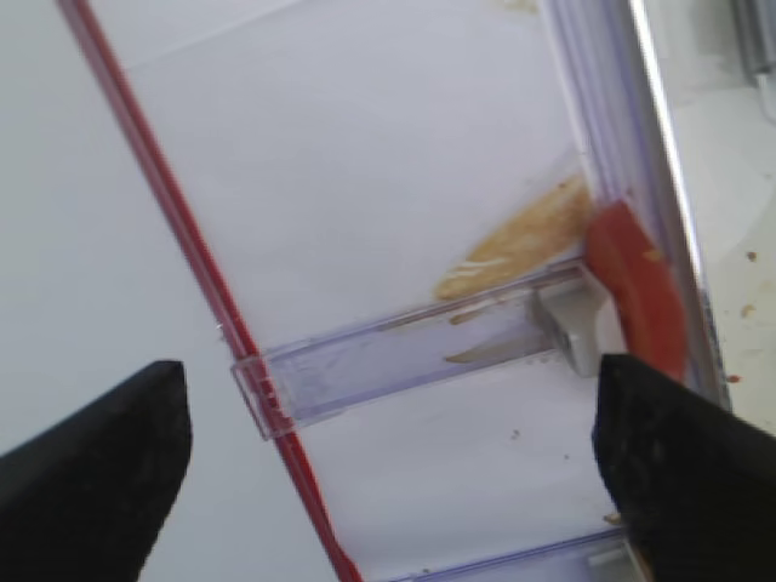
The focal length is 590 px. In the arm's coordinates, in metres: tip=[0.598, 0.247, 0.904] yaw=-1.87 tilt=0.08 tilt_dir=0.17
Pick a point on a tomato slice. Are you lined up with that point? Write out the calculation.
Tomato slice: at (621, 255)
Going straight down, the gripper lands at: (399, 236)
Error right in the picture ≈ 0.074 m
Error up in the picture ≈ 0.006 m, after correcting for the viewing angle (in raw pixels, the point is below the landing spot)
Picture right, in the arm's axes = (cos(yaw), sin(yaw)) = (cos(-1.87), sin(-1.87)) = (-0.295, -0.956)
Picture up, in the arm's axes = (-sin(yaw), cos(yaw)) = (0.956, -0.295)
Move = error right × picture right + error up × picture up = 0.074 × (-0.295, -0.956) + 0.006 × (0.956, -0.295) = (-0.016, -0.073) m
Goal = tip + move = (0.598, 0.247) + (-0.016, -0.073) = (0.582, 0.174) m
Length of the move = √((-0.016)² + (-0.073)²) = 0.075 m
Lined up (within 0.02 m)? 0.075 ≥ 0.02, so no
